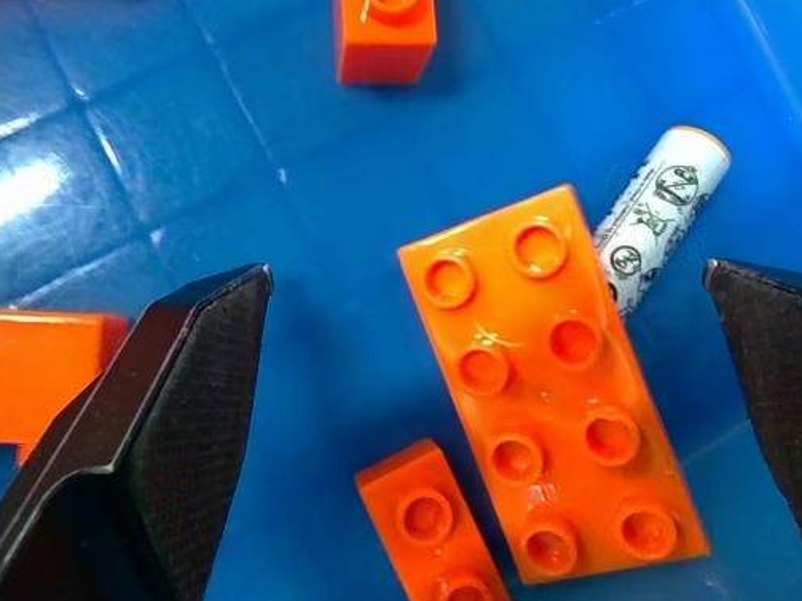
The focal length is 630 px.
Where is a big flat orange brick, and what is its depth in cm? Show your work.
Location: (552, 380)
Opposite edges: (483, 217), (618, 570)
Size in the image = sqrt((618 - 483)^2 + (570 - 217)^2) = 378 px
True size ≈ 6.0 cm
Depth = focal length * true size / size in the image = 630 * 6.0 / 378 = 10.0 cm
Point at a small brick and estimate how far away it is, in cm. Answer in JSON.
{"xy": [432, 530], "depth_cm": 10.3}
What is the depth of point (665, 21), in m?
0.13
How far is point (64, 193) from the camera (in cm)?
11.4
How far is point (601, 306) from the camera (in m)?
0.10
